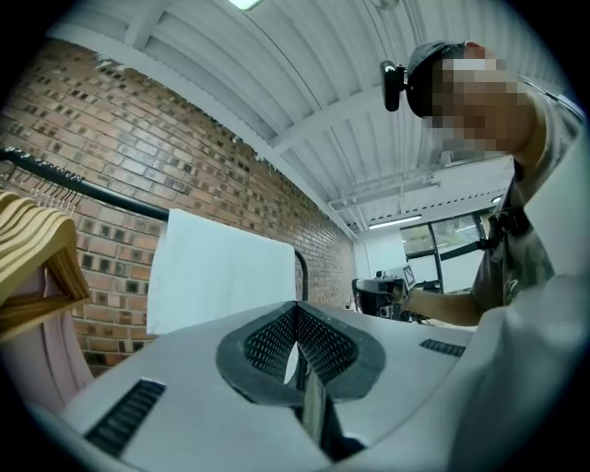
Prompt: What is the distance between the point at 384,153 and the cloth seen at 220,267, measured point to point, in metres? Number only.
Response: 2.2

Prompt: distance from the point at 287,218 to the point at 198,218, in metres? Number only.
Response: 1.0

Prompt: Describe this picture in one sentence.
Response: A wide-angle view past a grey gripper with black textured fingers shows a white cloth draped over a black clothes rail by a brick wall, with hangers on the left and a person in a cap on the right.

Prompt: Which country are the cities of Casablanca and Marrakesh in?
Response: Morocco

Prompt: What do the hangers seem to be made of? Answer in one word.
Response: Wood

